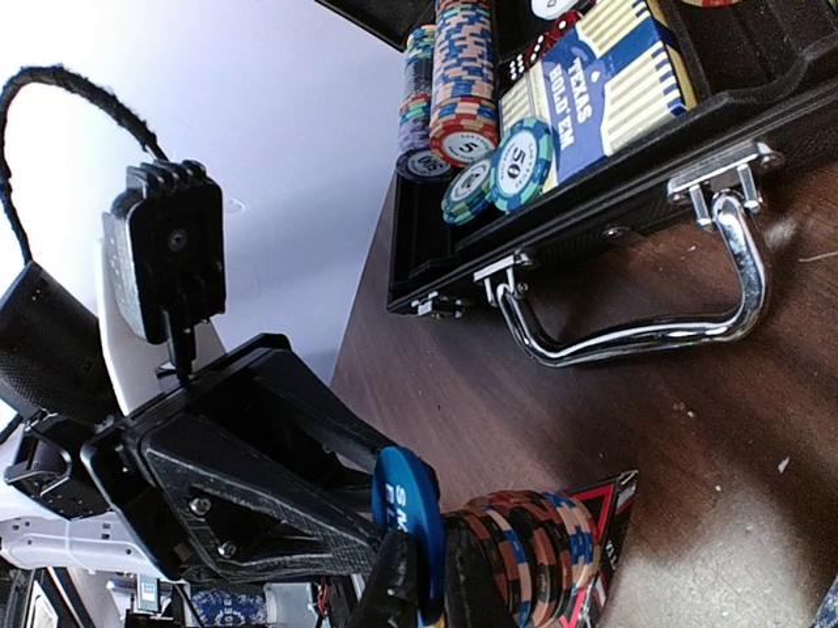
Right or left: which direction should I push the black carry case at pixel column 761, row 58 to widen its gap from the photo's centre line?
Right
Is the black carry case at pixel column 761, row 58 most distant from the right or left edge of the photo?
Left
